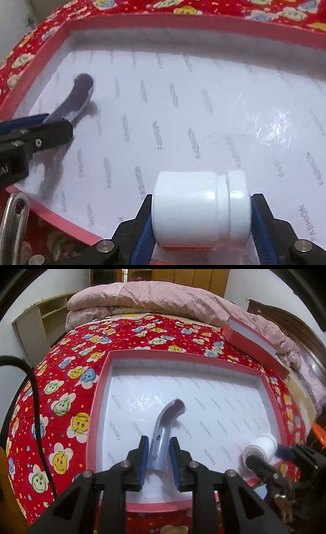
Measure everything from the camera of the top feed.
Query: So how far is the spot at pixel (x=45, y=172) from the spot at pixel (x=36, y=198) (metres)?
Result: The direct distance between the spot at pixel (x=45, y=172) and the spot at pixel (x=36, y=198) works out to 0.023 metres.
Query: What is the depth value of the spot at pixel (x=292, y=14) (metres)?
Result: The distance from the camera to the spot at pixel (x=292, y=14) is 0.234 metres.
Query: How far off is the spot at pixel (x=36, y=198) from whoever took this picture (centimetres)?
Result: From the viewpoint of this photo, the spot at pixel (x=36, y=198) is 16.9 centimetres away.
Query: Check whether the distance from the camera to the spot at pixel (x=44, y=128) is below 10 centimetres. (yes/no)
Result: No.
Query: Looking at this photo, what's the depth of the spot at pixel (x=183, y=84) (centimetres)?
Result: The spot at pixel (x=183, y=84) appears at a camera distance of 18.1 centimetres.
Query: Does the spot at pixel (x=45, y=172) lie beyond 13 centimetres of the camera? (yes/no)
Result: Yes.
